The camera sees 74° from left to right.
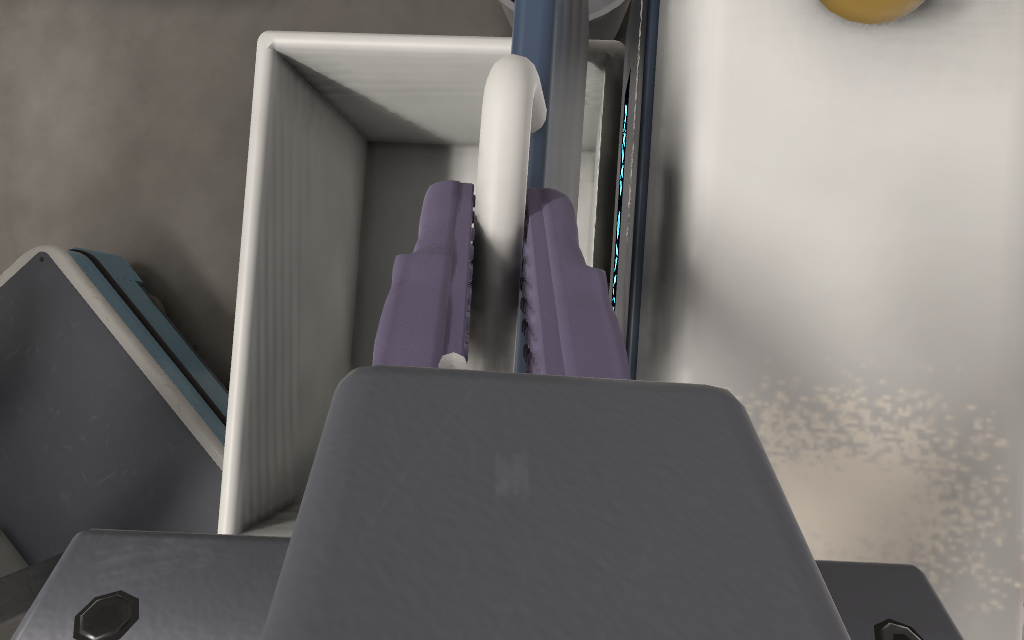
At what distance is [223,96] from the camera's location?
4.019ft

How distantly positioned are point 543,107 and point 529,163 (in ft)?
0.05

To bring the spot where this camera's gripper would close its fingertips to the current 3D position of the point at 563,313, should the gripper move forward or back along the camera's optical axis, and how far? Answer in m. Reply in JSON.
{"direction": "back", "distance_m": 0.050}

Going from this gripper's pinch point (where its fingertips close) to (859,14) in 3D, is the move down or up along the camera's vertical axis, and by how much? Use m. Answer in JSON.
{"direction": "up", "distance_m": 0.064}

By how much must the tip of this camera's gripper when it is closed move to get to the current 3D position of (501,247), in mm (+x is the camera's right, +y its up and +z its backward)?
(1, -10, 23)

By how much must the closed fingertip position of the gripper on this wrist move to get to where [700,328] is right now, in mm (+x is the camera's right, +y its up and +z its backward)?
(61, -28, -39)

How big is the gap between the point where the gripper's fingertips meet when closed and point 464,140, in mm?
478

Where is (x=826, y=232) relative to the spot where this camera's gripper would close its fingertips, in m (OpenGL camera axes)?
(0.097, 0.001, -0.036)

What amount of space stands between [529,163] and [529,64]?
0.112ft

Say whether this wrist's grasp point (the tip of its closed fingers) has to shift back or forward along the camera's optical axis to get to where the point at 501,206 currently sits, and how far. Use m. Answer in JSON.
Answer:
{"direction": "back", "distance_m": 0.023}

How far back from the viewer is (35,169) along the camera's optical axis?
49.30 inches

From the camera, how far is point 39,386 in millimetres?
1001

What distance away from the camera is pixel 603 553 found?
0.04 metres

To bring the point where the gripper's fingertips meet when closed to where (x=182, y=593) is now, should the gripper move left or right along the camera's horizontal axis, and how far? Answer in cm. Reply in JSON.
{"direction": "left", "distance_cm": 2.4}

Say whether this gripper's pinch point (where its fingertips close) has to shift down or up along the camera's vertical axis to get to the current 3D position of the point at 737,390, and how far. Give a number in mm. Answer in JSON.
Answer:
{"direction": "down", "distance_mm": 46}

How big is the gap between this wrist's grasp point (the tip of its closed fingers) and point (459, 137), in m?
0.47

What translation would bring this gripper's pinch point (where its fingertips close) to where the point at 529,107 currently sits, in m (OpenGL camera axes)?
(0.007, 0.021, 0.019)

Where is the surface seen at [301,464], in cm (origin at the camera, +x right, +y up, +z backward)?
(-16.6, -11.4, -53.7)

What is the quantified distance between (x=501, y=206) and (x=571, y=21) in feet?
0.45

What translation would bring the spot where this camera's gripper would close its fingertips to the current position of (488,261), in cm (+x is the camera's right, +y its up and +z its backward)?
(-0.1, -1.3, 2.3)
